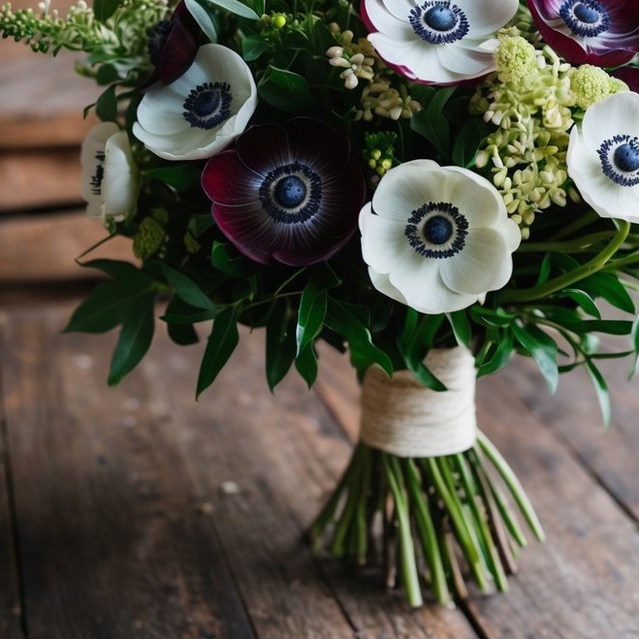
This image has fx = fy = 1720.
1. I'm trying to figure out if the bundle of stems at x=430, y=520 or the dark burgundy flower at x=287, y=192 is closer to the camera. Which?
The dark burgundy flower
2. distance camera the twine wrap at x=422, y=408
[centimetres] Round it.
About 85 cm
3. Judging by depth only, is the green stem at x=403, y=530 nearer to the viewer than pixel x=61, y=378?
Yes
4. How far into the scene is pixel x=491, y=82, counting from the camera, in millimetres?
About 754 mm
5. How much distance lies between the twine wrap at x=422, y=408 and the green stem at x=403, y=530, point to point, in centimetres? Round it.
About 7 cm
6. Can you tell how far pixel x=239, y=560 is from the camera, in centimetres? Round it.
About 89 cm
